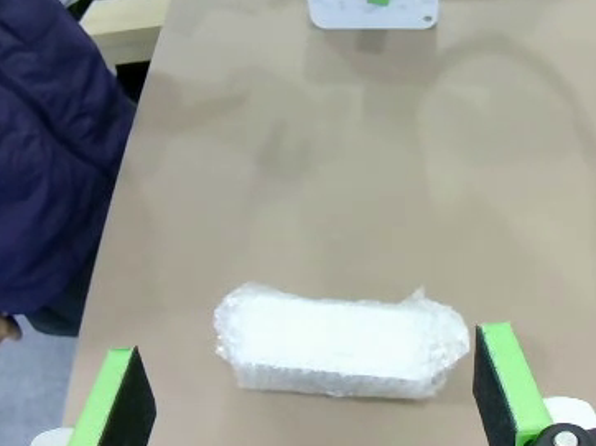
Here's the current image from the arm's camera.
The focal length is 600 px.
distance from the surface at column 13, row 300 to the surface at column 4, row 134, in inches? ~9 in
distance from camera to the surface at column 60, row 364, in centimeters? ~154 cm
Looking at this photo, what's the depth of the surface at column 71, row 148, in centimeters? ~65 cm
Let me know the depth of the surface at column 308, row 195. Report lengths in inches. ~21 in
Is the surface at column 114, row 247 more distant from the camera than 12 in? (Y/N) Y
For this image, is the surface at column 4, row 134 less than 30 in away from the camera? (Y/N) Y
